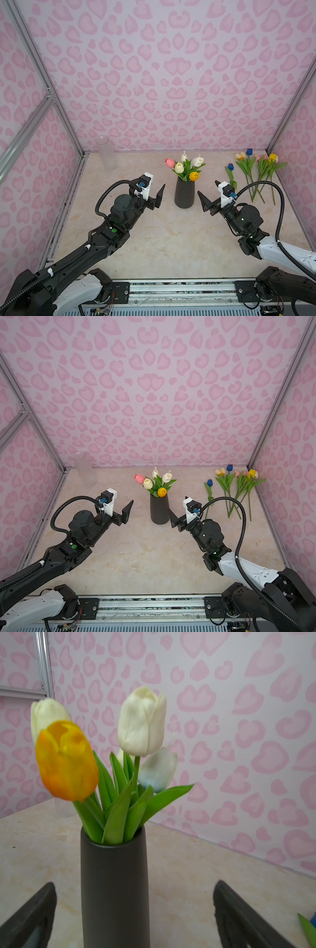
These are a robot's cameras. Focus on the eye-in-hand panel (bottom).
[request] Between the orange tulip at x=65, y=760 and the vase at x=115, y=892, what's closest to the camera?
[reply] the orange tulip
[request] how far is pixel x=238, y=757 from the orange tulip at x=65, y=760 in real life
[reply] 48.1 centimetres
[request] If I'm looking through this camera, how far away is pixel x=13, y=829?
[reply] 49.7 centimetres
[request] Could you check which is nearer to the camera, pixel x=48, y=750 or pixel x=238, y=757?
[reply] pixel x=48, y=750
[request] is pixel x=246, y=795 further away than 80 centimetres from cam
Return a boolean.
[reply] false
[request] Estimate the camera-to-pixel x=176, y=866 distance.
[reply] 44.6 centimetres
